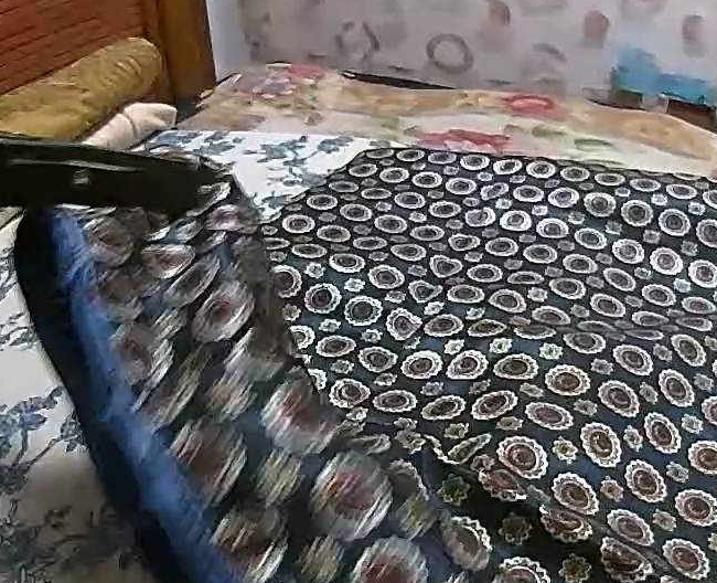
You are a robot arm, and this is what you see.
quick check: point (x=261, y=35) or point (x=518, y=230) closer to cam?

point (x=518, y=230)

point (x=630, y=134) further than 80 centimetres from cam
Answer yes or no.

yes

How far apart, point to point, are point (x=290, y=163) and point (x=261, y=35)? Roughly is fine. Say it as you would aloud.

two hundred sixteen centimetres

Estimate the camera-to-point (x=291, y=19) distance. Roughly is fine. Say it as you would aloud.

two hundred thirty-seven centimetres

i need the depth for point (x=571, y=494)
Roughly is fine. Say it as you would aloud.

twenty-two centimetres

